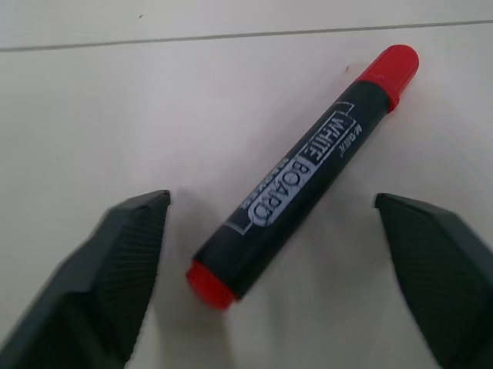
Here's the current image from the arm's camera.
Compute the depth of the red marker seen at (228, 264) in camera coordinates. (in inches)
About 3.3 in

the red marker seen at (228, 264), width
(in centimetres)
About 1.7 cm

